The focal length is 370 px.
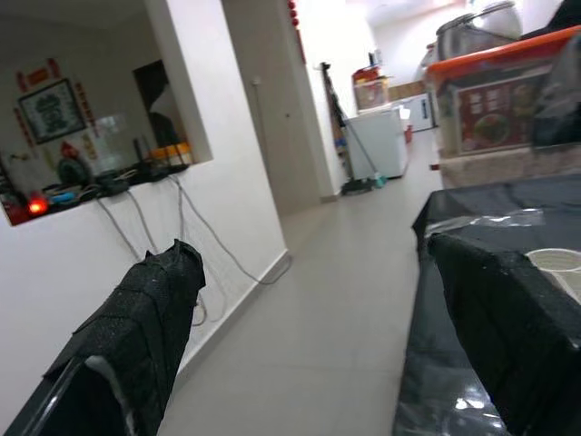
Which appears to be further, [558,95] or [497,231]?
[558,95]

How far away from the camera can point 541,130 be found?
3.243ft

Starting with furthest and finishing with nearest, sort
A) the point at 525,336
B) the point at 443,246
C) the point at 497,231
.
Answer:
the point at 497,231 > the point at 443,246 > the point at 525,336

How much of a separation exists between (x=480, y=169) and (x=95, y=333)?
3.833ft

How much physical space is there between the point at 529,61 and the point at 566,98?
0.446 feet

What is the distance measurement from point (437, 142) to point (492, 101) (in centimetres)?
20.1

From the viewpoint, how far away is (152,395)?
0.073 metres

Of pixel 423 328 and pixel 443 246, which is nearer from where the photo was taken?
pixel 443 246

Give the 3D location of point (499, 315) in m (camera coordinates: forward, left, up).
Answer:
(0.073, -0.041, -0.019)

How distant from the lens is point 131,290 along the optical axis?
0.075 m

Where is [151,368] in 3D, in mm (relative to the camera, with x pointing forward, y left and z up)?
(72, 28, -29)

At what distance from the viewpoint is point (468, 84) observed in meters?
1.043

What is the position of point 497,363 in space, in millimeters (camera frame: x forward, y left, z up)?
(75, -41, -29)

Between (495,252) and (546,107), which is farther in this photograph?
(546,107)

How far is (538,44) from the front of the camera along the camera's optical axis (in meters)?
0.944

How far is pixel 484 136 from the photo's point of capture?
1076 mm

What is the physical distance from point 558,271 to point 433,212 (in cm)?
36.1

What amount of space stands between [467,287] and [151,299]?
0.070 metres

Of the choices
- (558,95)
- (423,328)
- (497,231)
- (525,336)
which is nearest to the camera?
(525,336)

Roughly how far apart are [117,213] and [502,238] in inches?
45.97

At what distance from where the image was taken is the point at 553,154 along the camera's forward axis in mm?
984

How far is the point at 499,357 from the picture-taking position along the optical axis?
0.242 feet

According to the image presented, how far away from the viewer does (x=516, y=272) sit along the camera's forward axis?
0.235ft
